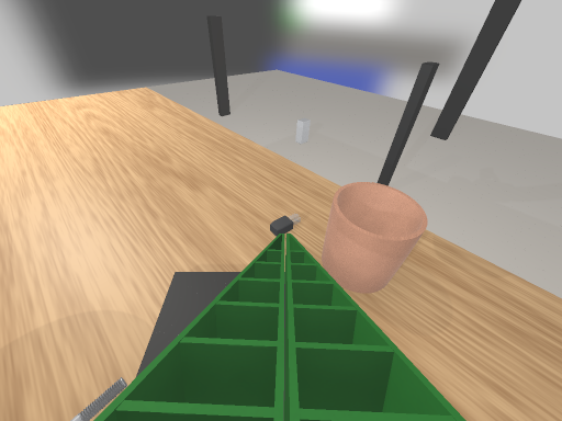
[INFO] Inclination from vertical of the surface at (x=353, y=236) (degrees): 0
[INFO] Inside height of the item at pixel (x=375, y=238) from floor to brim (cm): 7.3
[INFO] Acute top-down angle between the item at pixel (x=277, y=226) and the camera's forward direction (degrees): 49
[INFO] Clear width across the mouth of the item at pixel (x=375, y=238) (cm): 7.3
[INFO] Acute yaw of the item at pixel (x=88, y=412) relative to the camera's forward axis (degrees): 37
